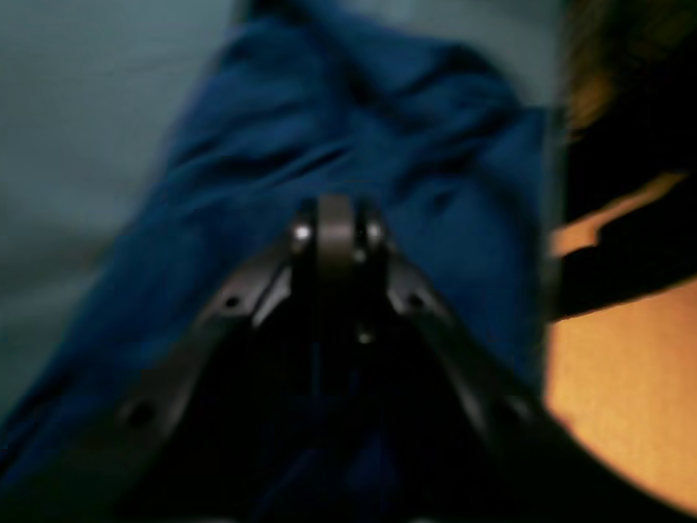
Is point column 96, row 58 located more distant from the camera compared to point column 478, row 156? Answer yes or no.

No

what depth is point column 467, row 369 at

7cm or so.

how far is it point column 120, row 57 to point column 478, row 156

I get 21cm.

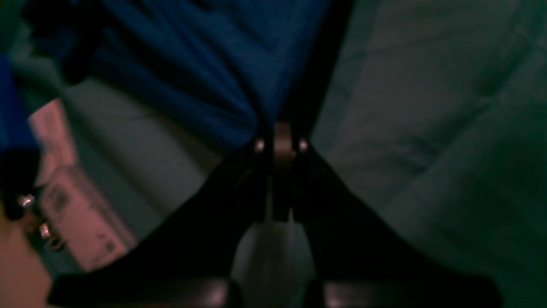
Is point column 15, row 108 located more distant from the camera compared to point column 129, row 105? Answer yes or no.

Yes

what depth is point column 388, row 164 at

13cm or so.

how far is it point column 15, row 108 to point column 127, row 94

I get 13cm.

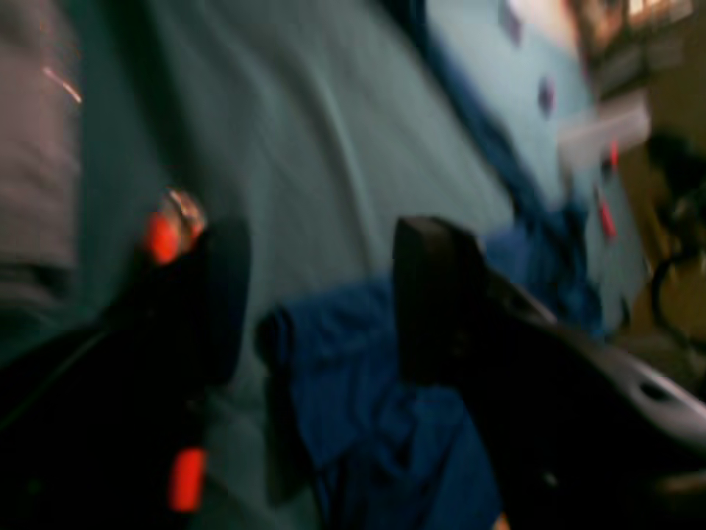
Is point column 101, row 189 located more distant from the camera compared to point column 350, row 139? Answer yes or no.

No

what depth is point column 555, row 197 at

72cm or so.

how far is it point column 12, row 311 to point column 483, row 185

I get 48cm.

